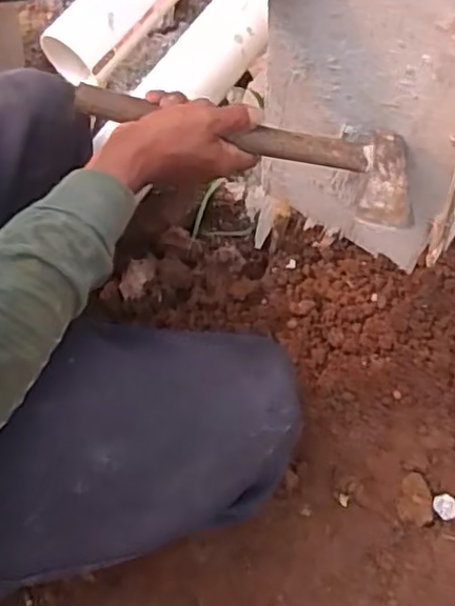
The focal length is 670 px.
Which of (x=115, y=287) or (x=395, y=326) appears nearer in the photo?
(x=395, y=326)

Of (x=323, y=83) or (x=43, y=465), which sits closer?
(x=43, y=465)

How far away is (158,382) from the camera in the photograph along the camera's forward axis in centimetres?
50.7

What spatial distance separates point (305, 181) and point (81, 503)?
43.3 centimetres

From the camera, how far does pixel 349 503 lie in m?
0.636

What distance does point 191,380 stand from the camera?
513mm

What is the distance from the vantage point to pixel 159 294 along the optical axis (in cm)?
81.3

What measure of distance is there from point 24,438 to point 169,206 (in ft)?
1.508

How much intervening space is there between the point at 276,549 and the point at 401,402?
0.187 m

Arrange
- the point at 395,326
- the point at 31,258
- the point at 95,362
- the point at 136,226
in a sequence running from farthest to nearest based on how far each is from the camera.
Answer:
the point at 136,226 → the point at 395,326 → the point at 95,362 → the point at 31,258

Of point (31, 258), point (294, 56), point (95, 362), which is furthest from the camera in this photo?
point (294, 56)

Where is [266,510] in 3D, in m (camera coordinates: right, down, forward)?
(0.040, 0.206, 0.663)

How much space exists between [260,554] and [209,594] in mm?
61

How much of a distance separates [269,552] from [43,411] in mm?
289

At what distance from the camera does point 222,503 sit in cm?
54.9

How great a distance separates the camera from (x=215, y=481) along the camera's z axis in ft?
1.721

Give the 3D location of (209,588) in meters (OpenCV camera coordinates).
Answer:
(-0.017, 0.273, 0.644)

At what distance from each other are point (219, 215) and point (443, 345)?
0.397m

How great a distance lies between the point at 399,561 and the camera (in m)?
0.611

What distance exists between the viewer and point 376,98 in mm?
571

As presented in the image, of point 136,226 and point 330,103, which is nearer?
point 330,103

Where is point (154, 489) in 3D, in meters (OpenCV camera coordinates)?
(-0.053, 0.137, 0.496)

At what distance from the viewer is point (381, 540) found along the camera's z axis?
62.0 centimetres
